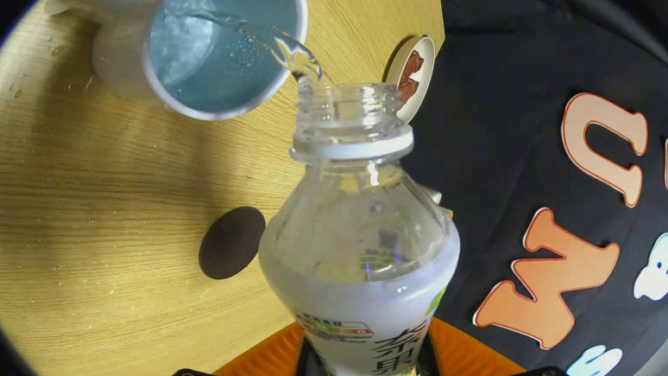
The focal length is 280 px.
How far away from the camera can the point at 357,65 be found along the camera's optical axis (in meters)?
0.41

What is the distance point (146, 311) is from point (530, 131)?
0.84 m

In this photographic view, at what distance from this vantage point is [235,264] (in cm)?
37.8

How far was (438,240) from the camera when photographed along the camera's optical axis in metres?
0.07

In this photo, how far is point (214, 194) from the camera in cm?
28.6

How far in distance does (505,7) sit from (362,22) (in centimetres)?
68.5

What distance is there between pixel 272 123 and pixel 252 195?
10.7cm

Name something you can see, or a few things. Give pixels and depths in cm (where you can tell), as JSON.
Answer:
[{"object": "cup", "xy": [216, 41], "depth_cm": 17.2}, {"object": "coaster", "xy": [231, 242], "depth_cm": 34.7}, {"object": "bottle", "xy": [359, 249], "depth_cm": 7.0}, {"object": "desk", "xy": [95, 240]}]

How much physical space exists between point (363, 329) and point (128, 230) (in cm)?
22.7

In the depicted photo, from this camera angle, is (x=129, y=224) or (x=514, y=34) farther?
(x=514, y=34)

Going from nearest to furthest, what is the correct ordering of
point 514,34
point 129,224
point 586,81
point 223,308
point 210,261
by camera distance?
point 129,224 < point 210,261 < point 223,308 < point 586,81 < point 514,34

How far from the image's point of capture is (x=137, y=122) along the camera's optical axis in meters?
0.17

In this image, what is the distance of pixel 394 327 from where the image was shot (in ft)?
0.23

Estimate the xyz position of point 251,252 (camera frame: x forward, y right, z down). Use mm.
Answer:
(405, -126, 110)

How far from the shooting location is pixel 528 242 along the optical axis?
52.9cm

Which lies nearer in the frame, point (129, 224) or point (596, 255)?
point (129, 224)

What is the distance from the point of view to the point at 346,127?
0.07 meters

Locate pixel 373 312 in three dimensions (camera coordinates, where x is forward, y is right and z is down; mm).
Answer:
(66, 9, 37)
